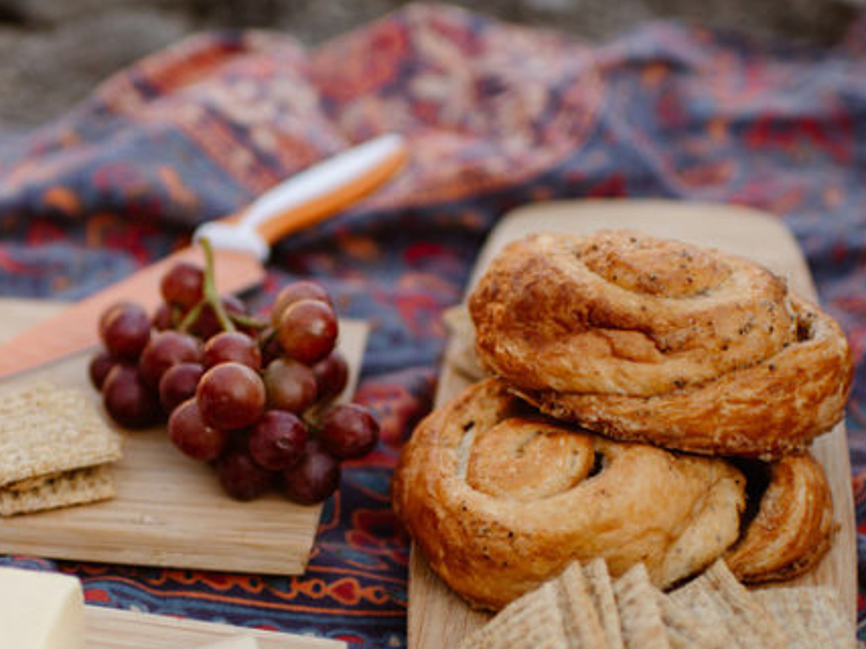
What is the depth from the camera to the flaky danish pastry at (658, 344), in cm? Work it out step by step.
Edge pixels: (468, 303), (848, 383)
Real size across the line of sight ≈ 13.5 cm
Size in pixels = √((848 − 468)² + (383 − 303)²) = 388 px
Focal length ≈ 1780 px
Distance from the camera = focal length × real size / size in pixels = 1780 × 13.5 / 388 = 61.9 cm
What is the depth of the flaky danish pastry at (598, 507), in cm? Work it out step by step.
Edge pixels: (406, 445), (721, 555)
Real size across the line of sight ≈ 11.5 cm
Size in pixels = √((721 − 406)² + (555 − 445)²) = 334 px
Distance from the camera = focal length × real size / size in pixels = 1780 × 11.5 / 334 = 61.3 cm
